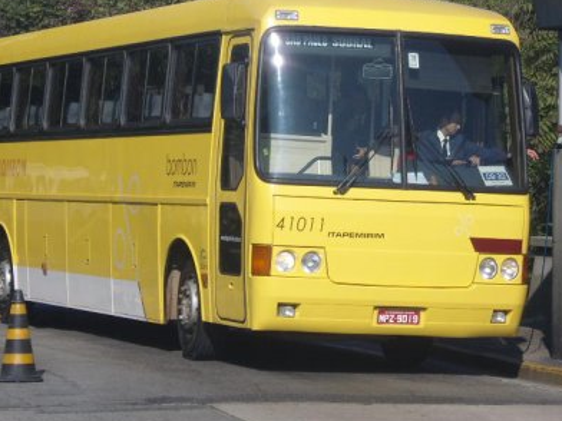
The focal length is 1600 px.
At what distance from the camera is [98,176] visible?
58.0ft

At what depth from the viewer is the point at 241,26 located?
14540 millimetres

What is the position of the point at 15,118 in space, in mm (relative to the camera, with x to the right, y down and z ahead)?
(-3395, -1179, 20396)

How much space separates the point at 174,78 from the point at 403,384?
394cm

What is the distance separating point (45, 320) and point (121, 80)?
5.27m

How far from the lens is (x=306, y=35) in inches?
557

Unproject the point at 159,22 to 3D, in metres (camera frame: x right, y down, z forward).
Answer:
(-1.26, -1.95, 16.57)

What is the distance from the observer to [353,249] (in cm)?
1384

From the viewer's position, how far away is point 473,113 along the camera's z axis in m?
14.4

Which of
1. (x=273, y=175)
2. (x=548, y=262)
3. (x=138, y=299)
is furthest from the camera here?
(x=548, y=262)

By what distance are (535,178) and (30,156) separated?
623 centimetres

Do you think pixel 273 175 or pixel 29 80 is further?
pixel 29 80

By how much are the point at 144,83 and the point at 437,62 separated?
360 centimetres

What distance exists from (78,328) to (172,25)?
217 inches

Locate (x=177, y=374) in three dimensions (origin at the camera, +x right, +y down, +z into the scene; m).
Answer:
(-0.93, 1.46, 14.34)

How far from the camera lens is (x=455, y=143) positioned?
14.3 metres

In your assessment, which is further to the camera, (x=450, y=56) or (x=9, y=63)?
(x=9, y=63)

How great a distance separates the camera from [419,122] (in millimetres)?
14120

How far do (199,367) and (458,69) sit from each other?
366cm

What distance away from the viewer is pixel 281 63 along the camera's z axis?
14034 millimetres

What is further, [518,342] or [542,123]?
[542,123]

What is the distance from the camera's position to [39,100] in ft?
64.4

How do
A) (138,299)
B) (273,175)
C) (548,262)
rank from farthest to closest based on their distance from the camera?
1. (548,262)
2. (138,299)
3. (273,175)
